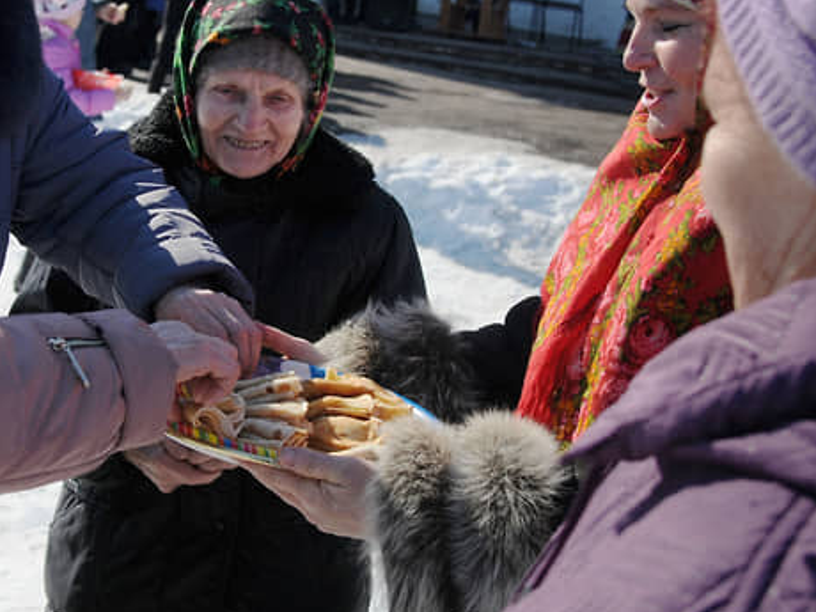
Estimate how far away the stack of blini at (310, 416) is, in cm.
192.8
